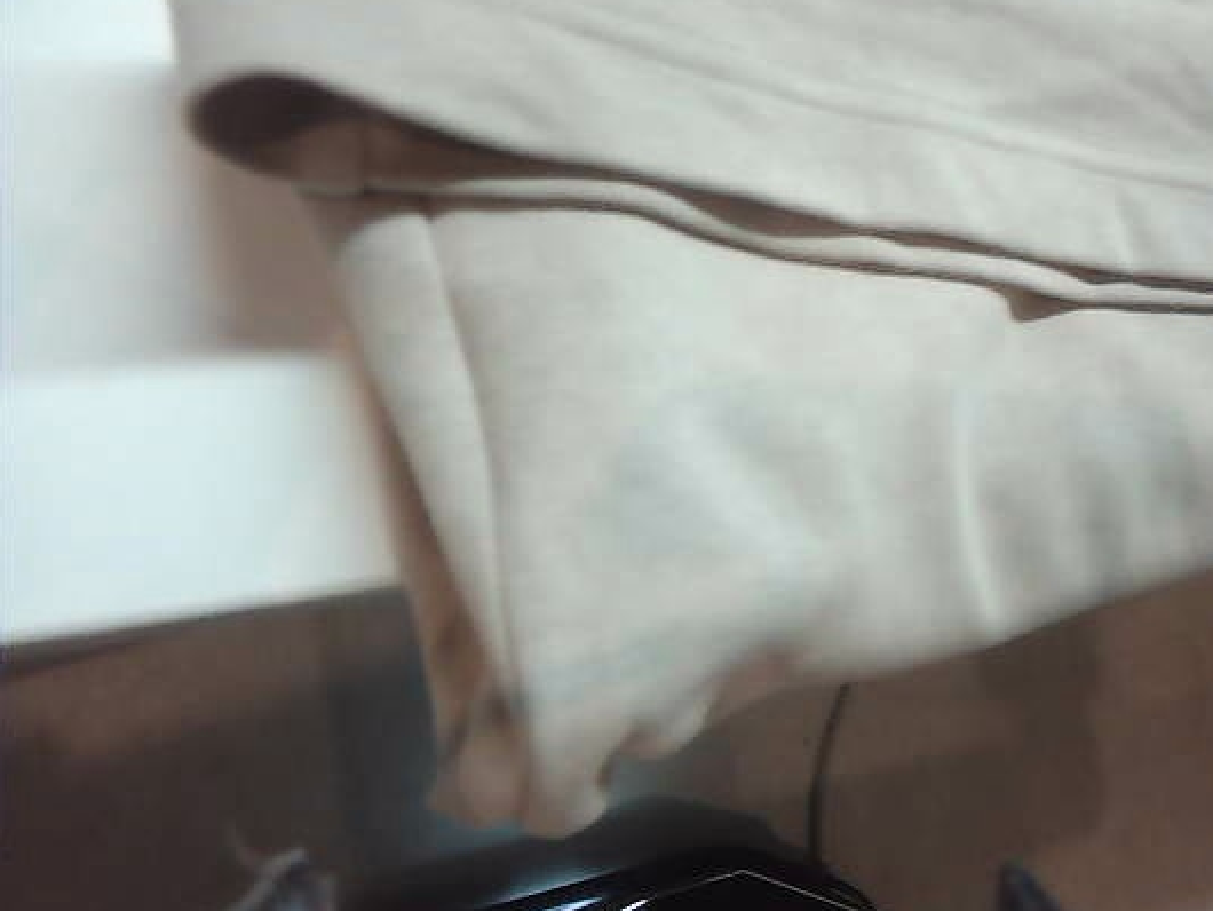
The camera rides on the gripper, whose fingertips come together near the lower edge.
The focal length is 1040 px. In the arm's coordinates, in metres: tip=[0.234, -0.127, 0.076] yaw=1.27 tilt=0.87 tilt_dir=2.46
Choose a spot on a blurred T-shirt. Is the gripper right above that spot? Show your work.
Blurred T-shirt: pixel (868, 458)
Going straight down, the gripper lands at: (519, 859)
Gap right in the image ≈ 0.046 m
Gap up in the image ≈ 0.059 m
Image right, in the arm's axes = (cos(yaw), sin(yaw)) = (cos(1.27), sin(1.27)) = (0.296, 0.955)
Image up, in the arm's axes = (-sin(yaw), cos(yaw)) = (-0.955, 0.296)
Move = gap right × image right + gap up × image up = 0.046 × (0.296, 0.955) + 0.059 × (-0.955, 0.296) = (-0.043, 0.061) m
New position = tip + move = (0.234, -0.127) + (-0.043, 0.061) = (0.191, -0.066) m
Distance to move = √((-0.043)² + 0.061²) = 0.075 m
Lined up (within 0.02 m)? 0.075 ≥ 0.02, so no
